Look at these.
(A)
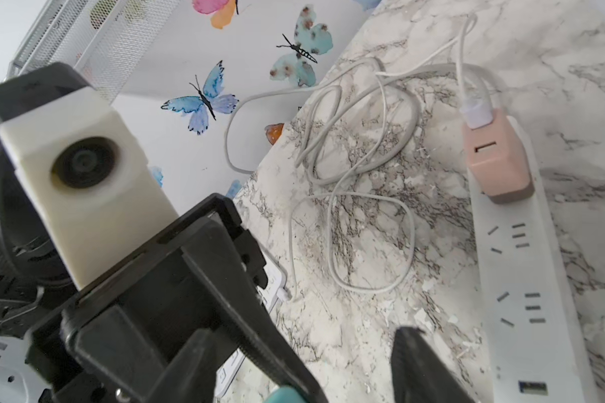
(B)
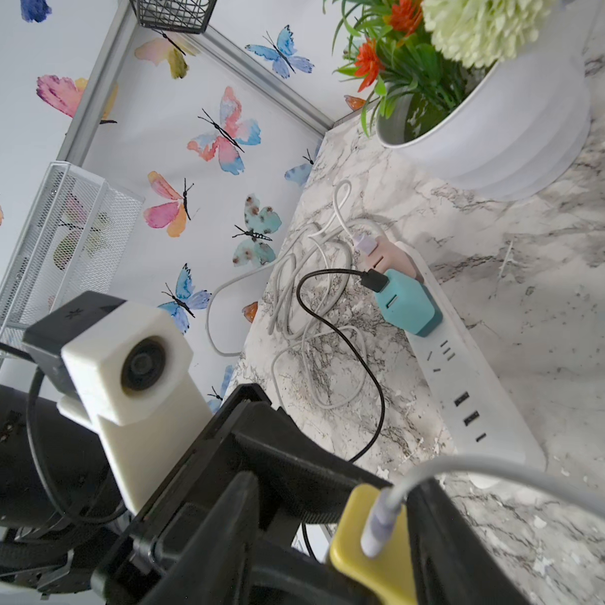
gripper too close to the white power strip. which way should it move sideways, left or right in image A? left
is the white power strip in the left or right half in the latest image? right
